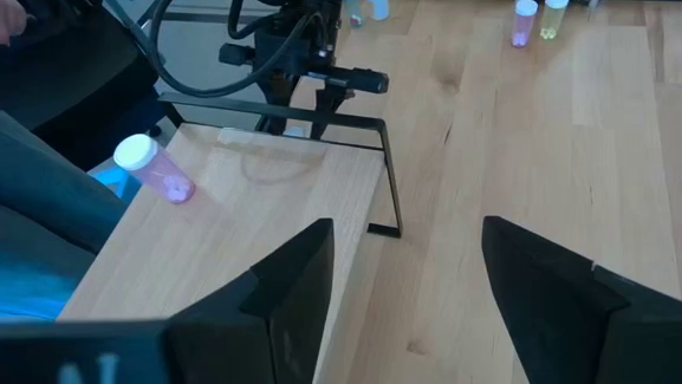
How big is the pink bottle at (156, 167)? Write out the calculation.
Actual size ≈ 6.5 cm
Edges: (120, 141), (192, 193)
Size in pixels = √((192 - 120)² + (193 - 141)²) = 89 px
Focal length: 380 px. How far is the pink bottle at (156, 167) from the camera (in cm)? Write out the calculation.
Depth = focal length × actual size / size in pixels = 380 × 6.5 / 89 = 27.8 cm
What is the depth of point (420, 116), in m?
0.504
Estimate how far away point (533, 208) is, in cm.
41.2
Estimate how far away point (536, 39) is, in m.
0.547
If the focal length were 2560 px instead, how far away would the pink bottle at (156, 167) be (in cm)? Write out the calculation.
Depth = focal length × actual size / size in pixels = 2560 × 6.5 / 89 = 187.0 cm
